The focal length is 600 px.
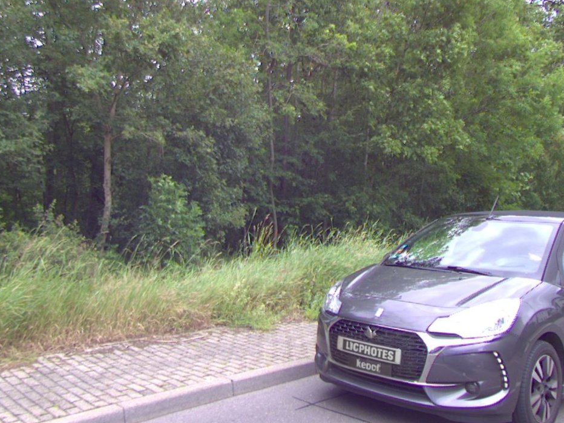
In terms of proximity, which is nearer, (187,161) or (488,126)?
(187,161)

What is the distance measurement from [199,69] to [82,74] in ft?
8.87

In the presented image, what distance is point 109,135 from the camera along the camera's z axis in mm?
11872

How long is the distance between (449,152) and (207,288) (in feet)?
44.9

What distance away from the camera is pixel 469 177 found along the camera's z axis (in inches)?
862

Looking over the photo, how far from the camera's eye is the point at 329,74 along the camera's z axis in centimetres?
1769

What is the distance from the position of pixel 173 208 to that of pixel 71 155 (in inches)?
177

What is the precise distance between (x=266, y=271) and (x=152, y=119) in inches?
199

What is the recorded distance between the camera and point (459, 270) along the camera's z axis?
184 inches

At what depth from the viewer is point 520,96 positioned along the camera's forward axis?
64.5 feet

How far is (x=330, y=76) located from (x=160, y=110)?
9.56 m

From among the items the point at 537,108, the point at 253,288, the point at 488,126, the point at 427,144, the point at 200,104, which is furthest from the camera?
the point at 488,126

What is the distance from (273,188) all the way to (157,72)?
8.86m

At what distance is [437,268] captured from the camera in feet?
15.4

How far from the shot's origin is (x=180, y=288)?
653cm

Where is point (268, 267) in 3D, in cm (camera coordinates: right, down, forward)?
(-21, 75, 829)

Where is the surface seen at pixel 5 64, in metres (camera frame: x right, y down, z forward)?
(-5.36, -2.74, 11.10)

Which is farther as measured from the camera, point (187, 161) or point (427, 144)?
point (427, 144)

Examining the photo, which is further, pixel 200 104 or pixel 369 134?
pixel 369 134

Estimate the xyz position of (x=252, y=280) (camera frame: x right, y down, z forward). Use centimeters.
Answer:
(-37, 80, 727)

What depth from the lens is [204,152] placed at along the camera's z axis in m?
12.0

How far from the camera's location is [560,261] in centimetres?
466

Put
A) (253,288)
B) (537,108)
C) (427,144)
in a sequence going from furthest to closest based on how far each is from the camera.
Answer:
(537,108)
(427,144)
(253,288)
